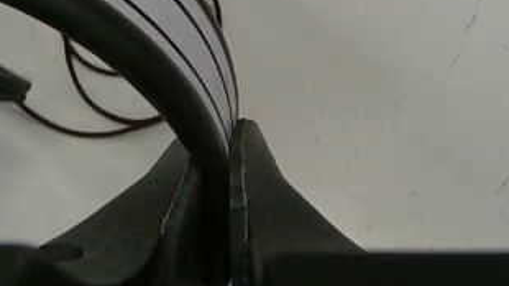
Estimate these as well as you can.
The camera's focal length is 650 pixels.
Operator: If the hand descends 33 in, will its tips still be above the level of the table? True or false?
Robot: false
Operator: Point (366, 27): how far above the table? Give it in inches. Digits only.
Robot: 0.0
